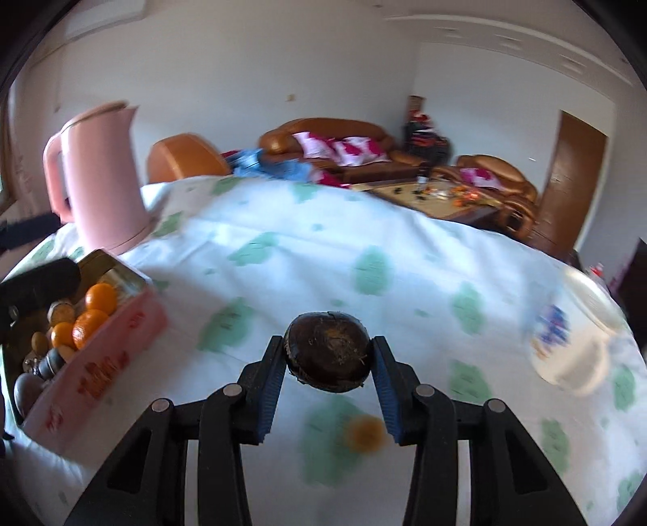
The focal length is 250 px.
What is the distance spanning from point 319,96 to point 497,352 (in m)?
3.232

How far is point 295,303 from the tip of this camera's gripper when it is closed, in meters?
0.112

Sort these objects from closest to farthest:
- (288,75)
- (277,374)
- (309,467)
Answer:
(277,374), (309,467), (288,75)

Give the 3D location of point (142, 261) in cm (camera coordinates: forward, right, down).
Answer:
(26.6, -24.8, -2.3)

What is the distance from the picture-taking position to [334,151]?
7.423 ft

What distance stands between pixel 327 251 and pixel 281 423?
8.00 inches

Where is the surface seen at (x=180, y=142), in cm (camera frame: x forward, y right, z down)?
(106.1, -81.9, -76.3)

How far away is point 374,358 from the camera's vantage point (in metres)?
0.106

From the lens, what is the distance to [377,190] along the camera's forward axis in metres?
1.560

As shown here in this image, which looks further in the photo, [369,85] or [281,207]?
[369,85]

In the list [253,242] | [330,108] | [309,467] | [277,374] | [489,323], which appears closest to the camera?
[277,374]

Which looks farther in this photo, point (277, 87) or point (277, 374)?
point (277, 87)

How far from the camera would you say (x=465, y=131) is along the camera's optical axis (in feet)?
9.913

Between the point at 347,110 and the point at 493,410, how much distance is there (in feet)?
11.831

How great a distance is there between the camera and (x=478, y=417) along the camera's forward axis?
0.206 ft

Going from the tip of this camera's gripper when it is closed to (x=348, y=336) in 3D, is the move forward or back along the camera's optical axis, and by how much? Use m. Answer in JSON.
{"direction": "back", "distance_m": 0.020}

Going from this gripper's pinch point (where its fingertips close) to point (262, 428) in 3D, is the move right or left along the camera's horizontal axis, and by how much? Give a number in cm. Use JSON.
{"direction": "left", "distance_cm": 2.2}

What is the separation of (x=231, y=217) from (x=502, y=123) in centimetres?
421.1

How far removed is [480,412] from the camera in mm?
65

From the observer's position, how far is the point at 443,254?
271mm

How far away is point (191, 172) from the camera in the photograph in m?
1.008

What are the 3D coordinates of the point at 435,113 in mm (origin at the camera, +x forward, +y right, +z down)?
(3244, 1860, -2805)

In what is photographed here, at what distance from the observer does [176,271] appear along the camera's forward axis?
259 mm

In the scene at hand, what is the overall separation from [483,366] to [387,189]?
161.0 centimetres

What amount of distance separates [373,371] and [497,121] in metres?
4.310

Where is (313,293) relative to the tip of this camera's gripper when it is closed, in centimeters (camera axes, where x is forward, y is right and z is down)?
(12.0, -1.4, -2.2)

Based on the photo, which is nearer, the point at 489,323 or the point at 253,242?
the point at 489,323
